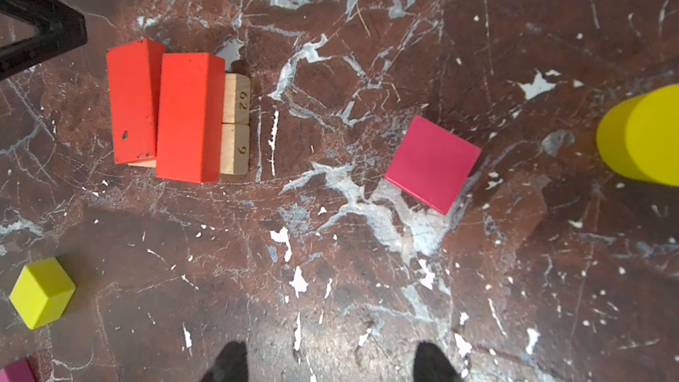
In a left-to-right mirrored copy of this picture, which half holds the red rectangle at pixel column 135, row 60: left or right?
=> Right
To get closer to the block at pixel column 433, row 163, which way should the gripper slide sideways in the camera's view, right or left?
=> Right
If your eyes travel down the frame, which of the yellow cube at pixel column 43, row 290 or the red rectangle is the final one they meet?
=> The yellow cube
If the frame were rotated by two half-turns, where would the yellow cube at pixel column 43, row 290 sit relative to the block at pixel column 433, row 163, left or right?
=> Left
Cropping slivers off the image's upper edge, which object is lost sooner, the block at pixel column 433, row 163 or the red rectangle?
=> The red rectangle
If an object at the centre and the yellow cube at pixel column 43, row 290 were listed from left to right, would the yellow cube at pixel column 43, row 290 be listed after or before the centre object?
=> Before
